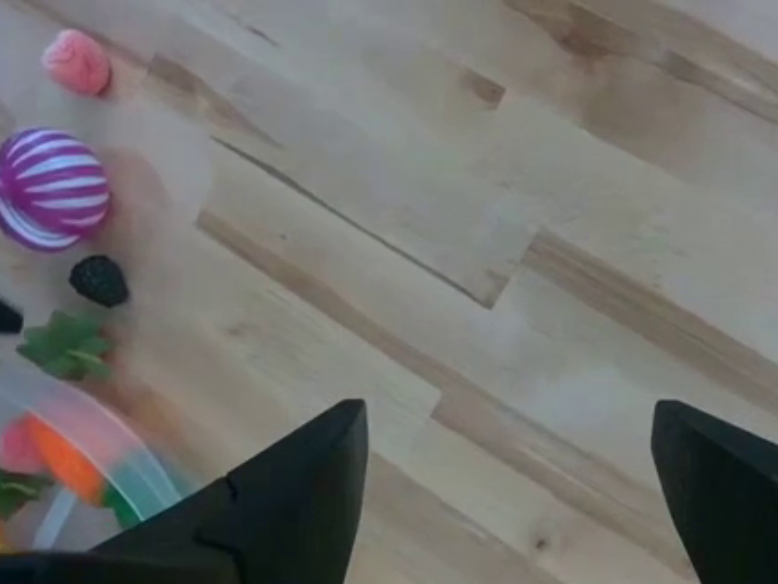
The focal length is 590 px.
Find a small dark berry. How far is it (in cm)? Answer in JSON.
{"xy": [98, 282], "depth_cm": 29.7}
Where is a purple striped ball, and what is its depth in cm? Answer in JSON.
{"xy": [49, 185], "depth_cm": 27.1}
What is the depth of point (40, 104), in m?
0.322
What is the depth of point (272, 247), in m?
0.291
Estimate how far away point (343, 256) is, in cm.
28.3
